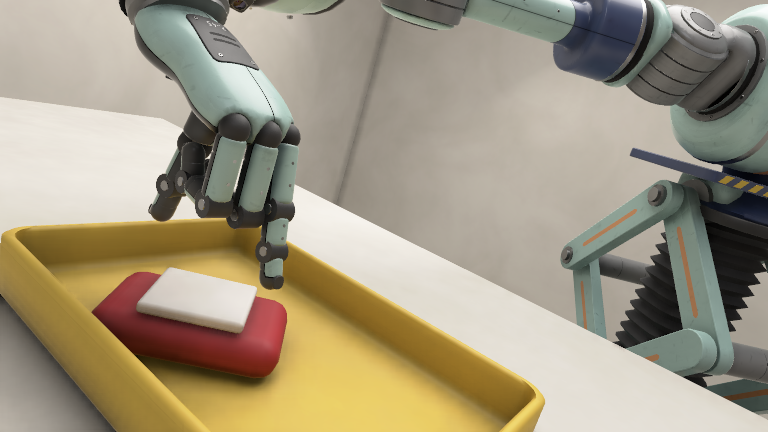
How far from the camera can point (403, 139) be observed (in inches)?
99.68

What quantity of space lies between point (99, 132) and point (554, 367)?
81.1cm

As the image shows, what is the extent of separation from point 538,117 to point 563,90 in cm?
14.2

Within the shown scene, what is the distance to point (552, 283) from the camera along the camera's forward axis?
2.12 meters

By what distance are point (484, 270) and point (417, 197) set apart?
483mm

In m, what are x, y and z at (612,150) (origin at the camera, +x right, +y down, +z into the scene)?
(0.880, -0.252, 1.971)

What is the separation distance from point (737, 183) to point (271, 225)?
65.3 cm

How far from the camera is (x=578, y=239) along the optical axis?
37.31 inches

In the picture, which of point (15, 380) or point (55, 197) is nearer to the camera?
point (15, 380)

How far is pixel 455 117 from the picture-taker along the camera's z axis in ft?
7.75

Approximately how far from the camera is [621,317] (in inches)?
77.52

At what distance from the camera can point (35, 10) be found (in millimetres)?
1438

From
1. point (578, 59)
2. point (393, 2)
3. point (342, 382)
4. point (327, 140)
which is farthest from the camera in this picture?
point (327, 140)

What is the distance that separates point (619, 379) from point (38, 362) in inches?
19.74

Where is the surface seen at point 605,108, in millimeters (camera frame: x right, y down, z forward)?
(857, -416, 1981)

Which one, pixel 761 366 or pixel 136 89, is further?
pixel 136 89

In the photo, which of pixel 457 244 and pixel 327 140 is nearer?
pixel 457 244

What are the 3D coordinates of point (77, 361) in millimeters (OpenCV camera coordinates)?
(-173, 82, 289)

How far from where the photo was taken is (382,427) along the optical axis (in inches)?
12.71

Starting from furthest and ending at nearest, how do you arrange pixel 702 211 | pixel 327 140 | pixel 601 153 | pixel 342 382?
pixel 327 140 > pixel 601 153 > pixel 702 211 > pixel 342 382

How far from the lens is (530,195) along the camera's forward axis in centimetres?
216.4

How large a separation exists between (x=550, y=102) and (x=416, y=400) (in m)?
1.96

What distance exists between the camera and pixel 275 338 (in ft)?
1.11
